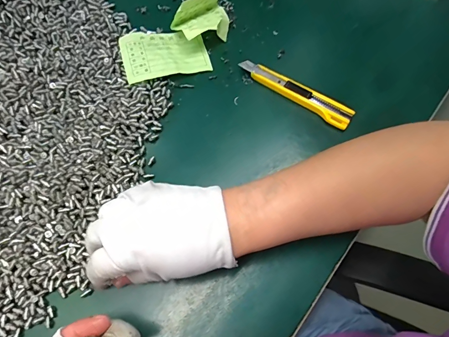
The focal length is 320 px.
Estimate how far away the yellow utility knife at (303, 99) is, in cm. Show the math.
Opposite edges: (239, 62), (350, 121)
Actual span across the view ≈ 13.2 cm
Span in pixels = √((350 − 239)² + (121 − 62)²) = 126 px
Distance = focal length × actual span / span in pixels = 320 × 13.2 / 126 = 33.5 cm
